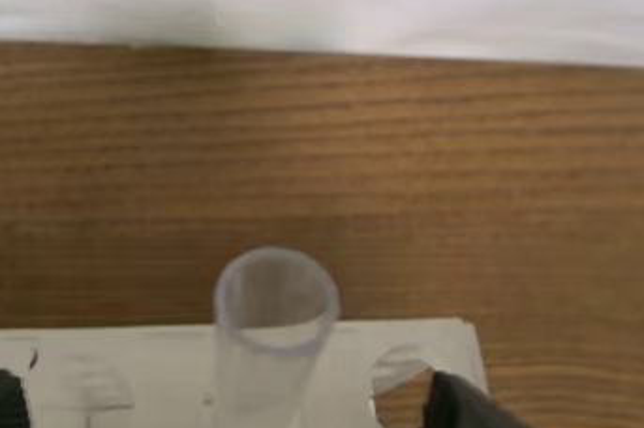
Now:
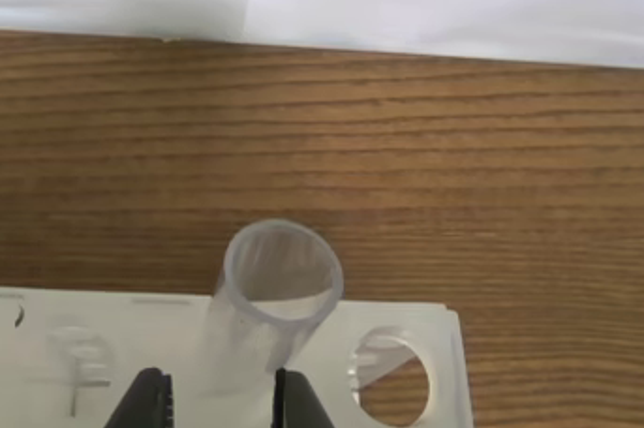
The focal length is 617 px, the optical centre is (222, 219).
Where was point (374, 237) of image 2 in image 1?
[344, 245]
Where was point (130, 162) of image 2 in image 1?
[97, 172]
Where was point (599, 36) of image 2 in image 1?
[575, 35]
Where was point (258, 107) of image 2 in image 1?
[227, 114]
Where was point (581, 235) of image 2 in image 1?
[555, 239]
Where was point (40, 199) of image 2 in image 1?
[6, 212]
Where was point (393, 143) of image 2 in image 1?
[365, 148]
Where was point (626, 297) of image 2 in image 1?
[600, 302]
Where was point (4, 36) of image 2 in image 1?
out of view
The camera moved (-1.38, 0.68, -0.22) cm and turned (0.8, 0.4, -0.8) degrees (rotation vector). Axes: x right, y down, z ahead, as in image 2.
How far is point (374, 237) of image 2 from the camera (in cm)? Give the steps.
Match in image 1: (344, 245)
Lens distortion: small
Without the rotation = (344, 245) rotated by (-0.8, -0.4, 0.8) degrees = (339, 255)
Disparity in x = 339 − 374 = -35 px
Pixels from centre = 339 − 222 = 117 px
Depth = (focal length × move right − pixels from centre × move ahead) / disparity = (617 × (-1.38) − 117 × (-0.22)) / (-35) = (-851.46 − (-25.74)) / (-35) = -825.72 / (-35) = 23.6 cm
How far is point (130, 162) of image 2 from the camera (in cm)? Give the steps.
Match in image 1: (97, 172)
Lens distortion: small
Without the rotation = (97, 172) rotated by (-0.8, -0.4, 0.8) degrees = (93, 179)
Disparity in x = 93 − 130 = -37 px
Pixels from centre = 93 − 222 = -129 px
Depth = (focal length × move right − pixels from centre × move ahead) / disparity = (617 × (-1.38) − (-129) × (-0.22)) / (-37) = (-851.46 − 28.38) / (-37) = -879.84 / (-37) = 23.8 cm
